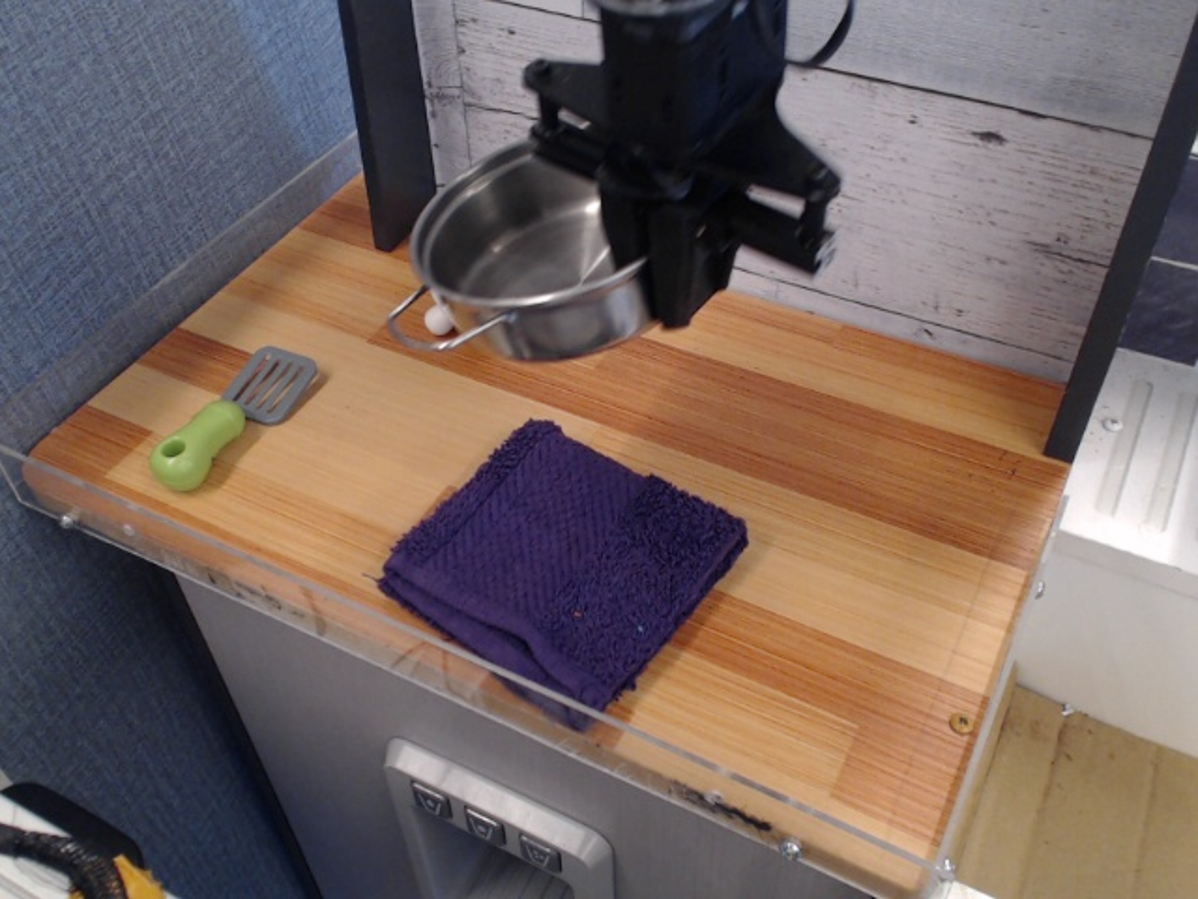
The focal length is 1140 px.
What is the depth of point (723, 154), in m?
0.300
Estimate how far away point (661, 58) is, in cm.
28.2
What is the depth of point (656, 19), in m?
0.267
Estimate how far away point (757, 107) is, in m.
0.312
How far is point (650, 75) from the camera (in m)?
0.289
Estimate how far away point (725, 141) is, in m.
0.304
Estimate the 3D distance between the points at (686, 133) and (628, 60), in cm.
2.4
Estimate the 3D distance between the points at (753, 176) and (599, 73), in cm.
6.6
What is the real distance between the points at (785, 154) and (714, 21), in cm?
3.9
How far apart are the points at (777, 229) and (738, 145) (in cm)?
2.5
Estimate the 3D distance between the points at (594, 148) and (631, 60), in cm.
4.9
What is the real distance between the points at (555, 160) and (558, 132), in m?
0.009
